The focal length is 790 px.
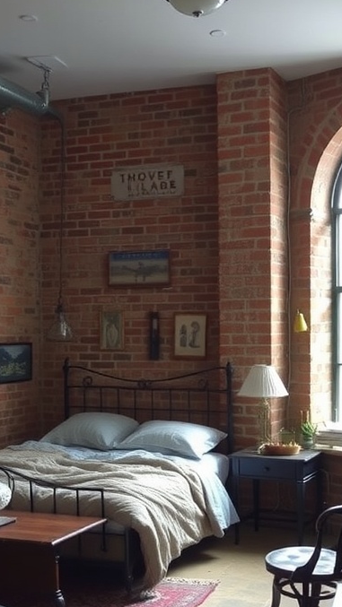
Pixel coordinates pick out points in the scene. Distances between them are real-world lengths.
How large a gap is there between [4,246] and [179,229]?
1.38 m

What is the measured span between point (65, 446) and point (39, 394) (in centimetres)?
102

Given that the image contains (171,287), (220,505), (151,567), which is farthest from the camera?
(171,287)

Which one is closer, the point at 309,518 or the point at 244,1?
the point at 244,1

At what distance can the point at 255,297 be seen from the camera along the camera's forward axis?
228 inches

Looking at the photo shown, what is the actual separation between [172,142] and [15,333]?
1.97 m

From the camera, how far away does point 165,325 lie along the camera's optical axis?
6315 millimetres

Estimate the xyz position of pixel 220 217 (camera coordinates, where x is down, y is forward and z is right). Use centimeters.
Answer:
(-64, 594, 37)

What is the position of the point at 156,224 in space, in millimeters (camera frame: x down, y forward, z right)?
(-629, 6377, -114)

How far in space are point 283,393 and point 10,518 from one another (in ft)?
7.04

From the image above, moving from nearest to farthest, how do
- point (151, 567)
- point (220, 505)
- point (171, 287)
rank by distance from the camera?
point (151, 567), point (220, 505), point (171, 287)

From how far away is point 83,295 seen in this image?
21.7 ft

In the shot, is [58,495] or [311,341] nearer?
[58,495]

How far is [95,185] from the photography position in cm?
661

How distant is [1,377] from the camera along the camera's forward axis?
6124mm

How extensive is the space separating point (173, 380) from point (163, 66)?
235cm

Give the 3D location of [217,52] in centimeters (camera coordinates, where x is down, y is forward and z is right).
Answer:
(-171, 551, 32)

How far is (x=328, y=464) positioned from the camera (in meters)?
5.64

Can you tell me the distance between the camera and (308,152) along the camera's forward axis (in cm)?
595

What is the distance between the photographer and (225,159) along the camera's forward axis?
5.94 metres

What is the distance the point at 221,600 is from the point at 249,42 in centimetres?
352

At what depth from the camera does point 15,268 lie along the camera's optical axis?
6395 millimetres

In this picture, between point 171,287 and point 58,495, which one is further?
point 171,287
